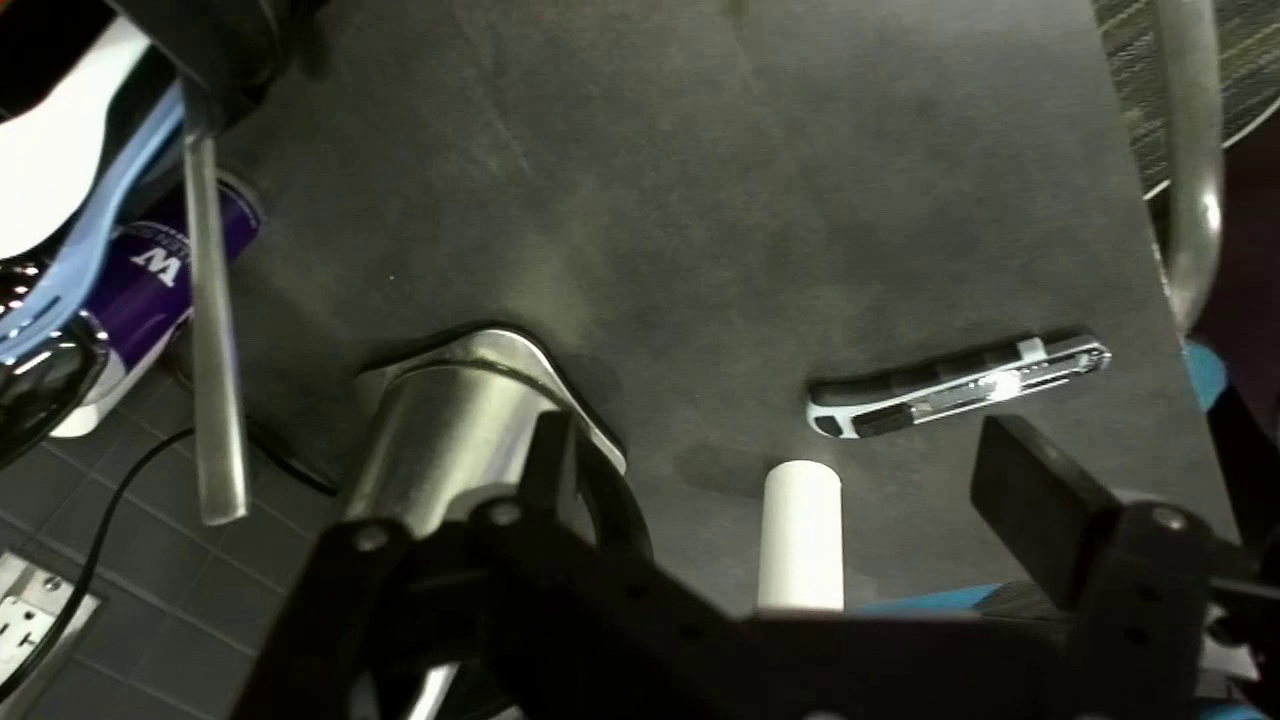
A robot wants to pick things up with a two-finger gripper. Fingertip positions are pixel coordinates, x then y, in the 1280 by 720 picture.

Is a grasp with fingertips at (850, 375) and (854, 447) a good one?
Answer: No

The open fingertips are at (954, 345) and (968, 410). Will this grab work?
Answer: Yes

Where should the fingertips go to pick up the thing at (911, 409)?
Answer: [[899, 345], [899, 434]]

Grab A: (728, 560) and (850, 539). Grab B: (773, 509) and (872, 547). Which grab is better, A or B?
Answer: A

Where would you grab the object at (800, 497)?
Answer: [[754, 548], [853, 558]]

